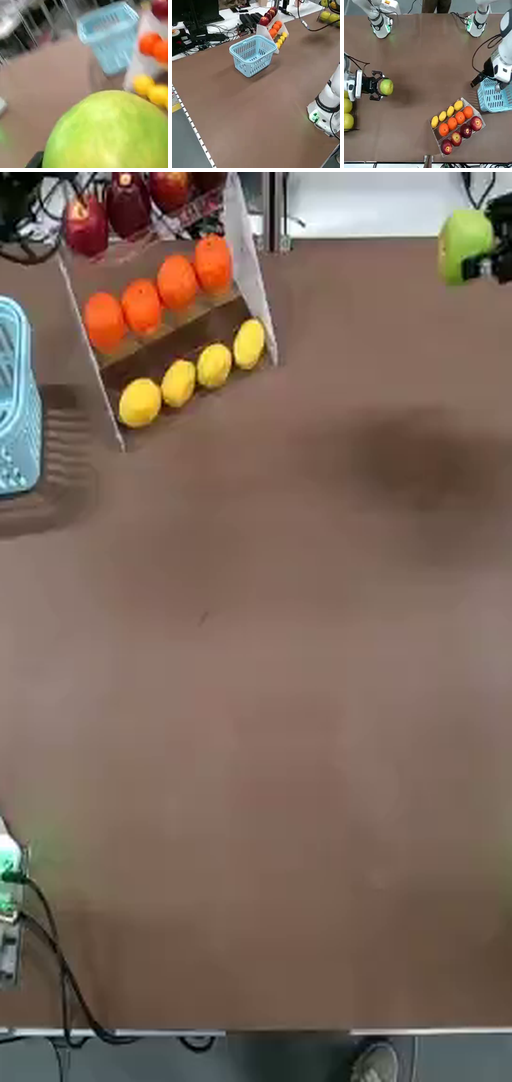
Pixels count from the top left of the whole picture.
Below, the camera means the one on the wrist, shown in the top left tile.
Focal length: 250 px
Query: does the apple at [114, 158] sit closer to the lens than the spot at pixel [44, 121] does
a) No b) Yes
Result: b
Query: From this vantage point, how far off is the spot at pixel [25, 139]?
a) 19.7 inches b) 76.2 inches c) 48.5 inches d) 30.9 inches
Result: d
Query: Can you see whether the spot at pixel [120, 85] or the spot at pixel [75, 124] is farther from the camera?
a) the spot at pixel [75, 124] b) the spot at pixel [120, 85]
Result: b
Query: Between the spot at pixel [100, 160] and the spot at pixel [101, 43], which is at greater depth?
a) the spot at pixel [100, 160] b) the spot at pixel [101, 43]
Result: b
